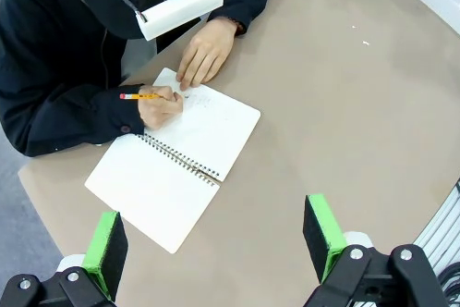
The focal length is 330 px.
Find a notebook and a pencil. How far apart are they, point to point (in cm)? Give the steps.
Notebook: pixel (162, 176), depth ~ 57.3 cm
Pencil: pixel (123, 96), depth ~ 55.7 cm
Gap across the image ~ 15.1 cm
Depth gap = 57.3 - 55.7 = 1.6 cm
Distance = sqrt(gap across the image**2 + depth gap**2) = sqrt(15.1**2 + 1.6**2) = 15.2 cm
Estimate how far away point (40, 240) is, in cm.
142.8
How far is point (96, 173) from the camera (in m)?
0.60
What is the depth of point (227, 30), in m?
0.60
